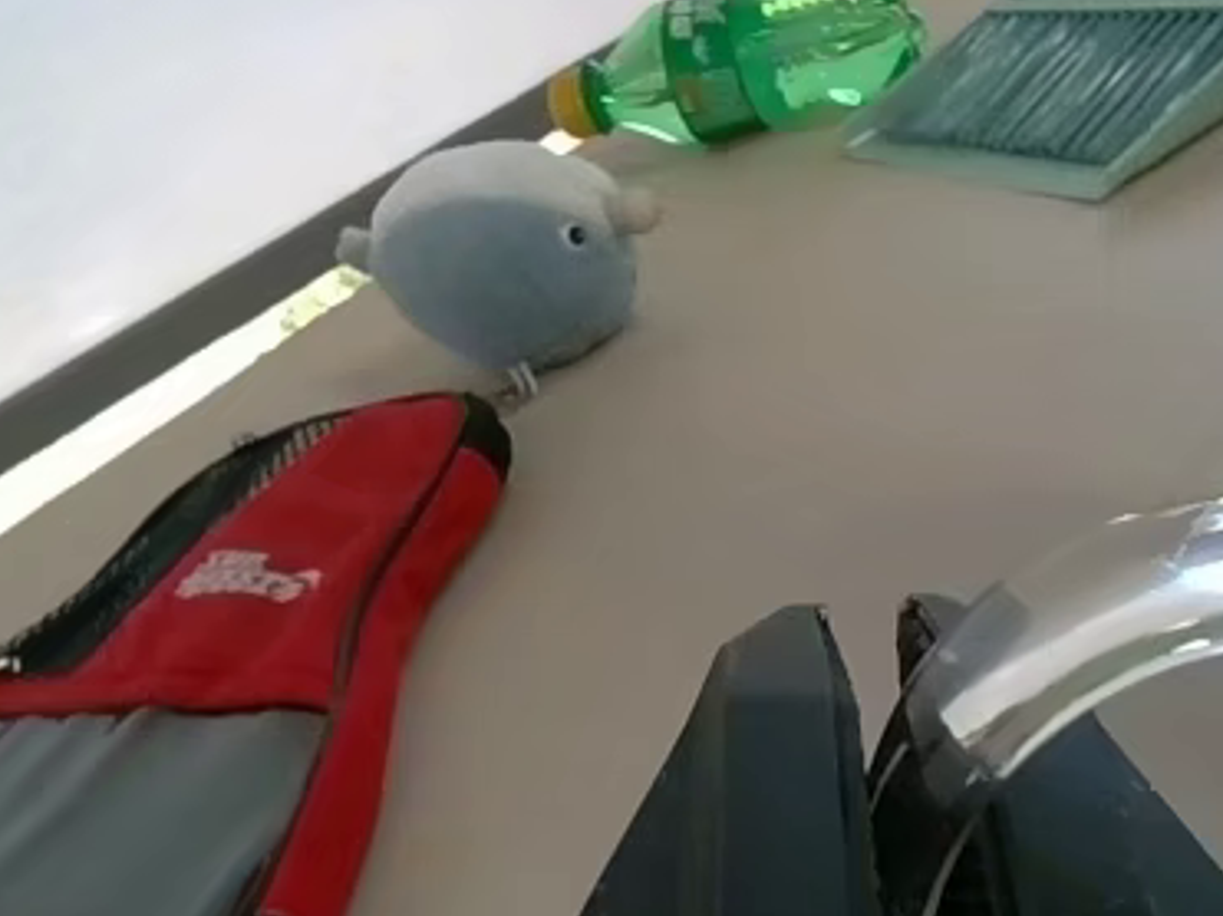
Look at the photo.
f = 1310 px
To bring the green bottle seen at (753, 51) to the grey round soft toy seen at (499, 245), should the robot move it toward the left or the right side of the image?
Answer: left
Quick one: the grey round soft toy seen at (499, 245) narrower than 5 inches? (Y/N)
Answer: Y
Which vertical direction in the frame gets the green bottle seen at (753, 51) over to the grey round soft toy seen at (499, 245)?
Answer: down
